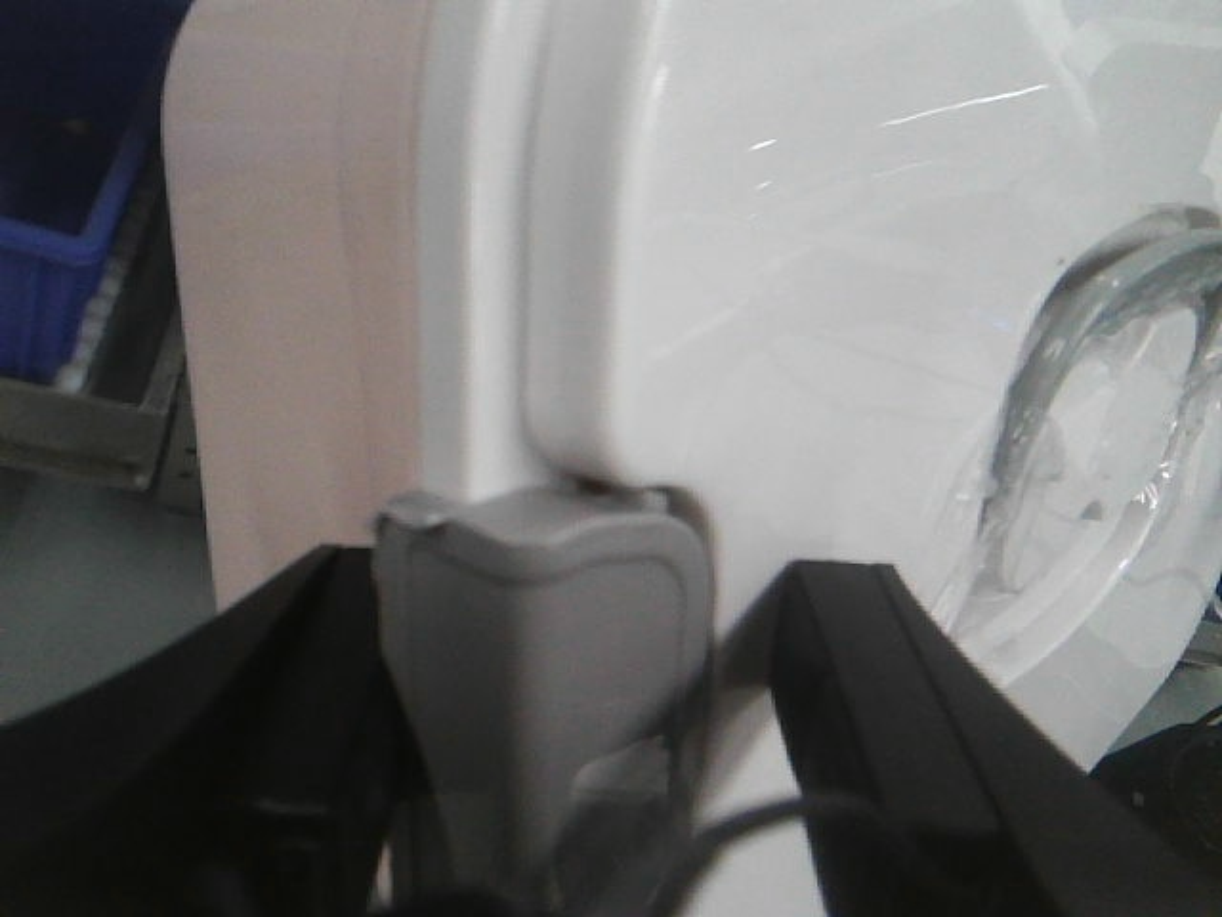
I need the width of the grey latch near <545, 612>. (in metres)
That'd be about 0.033 metres.
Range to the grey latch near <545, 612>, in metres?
It's about 0.087 metres away.
